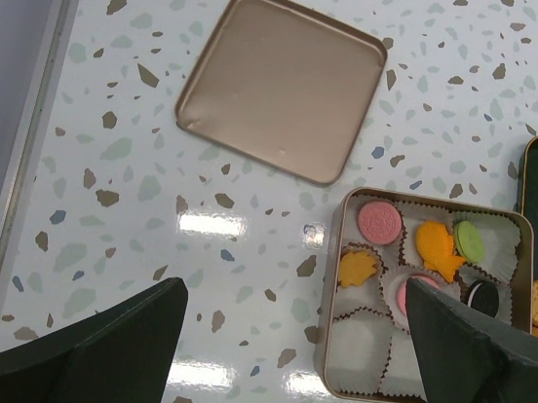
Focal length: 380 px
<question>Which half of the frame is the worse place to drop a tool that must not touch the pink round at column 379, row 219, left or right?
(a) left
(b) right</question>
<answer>(b)</answer>
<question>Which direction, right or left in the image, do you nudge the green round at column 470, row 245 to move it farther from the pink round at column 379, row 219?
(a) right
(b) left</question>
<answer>(a)</answer>
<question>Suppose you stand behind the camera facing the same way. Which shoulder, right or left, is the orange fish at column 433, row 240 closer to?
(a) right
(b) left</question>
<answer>(a)</answer>
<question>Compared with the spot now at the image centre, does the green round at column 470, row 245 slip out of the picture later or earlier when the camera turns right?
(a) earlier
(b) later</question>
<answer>(b)</answer>
